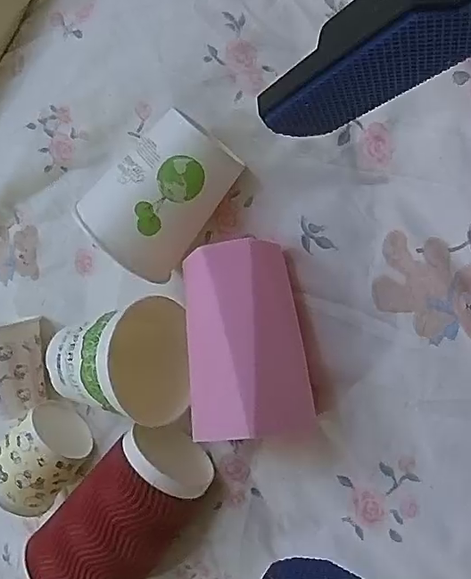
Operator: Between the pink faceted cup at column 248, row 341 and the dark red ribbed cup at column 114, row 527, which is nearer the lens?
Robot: the pink faceted cup
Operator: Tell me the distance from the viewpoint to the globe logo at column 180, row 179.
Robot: 27.7cm
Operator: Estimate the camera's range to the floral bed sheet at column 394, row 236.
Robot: 26.3cm
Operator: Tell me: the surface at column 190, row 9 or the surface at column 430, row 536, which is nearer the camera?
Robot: the surface at column 430, row 536
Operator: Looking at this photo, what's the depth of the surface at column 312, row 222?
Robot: 28.6cm
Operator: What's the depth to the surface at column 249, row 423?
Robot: 24.4cm
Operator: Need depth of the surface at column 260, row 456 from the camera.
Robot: 31.1cm
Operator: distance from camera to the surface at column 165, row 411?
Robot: 30.1cm
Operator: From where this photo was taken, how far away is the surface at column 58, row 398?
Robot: 39.4cm
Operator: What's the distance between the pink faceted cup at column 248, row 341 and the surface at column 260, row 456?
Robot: 9.2cm
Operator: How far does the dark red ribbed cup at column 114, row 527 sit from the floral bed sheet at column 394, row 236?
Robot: 22.2cm
